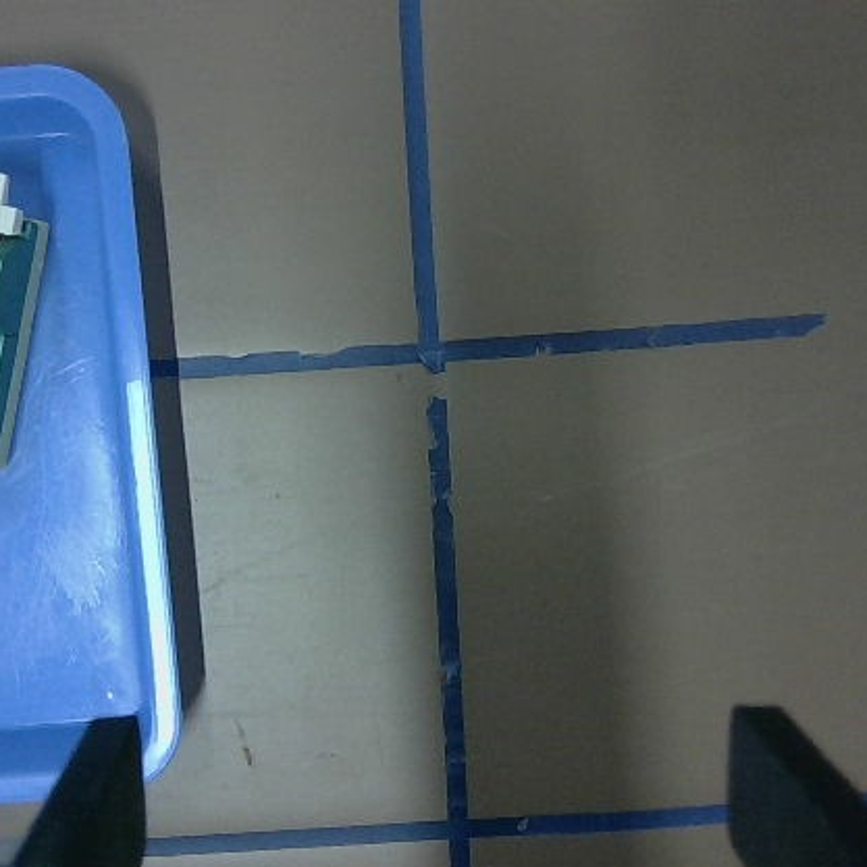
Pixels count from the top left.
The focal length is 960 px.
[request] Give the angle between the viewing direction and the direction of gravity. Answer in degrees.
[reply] 9°
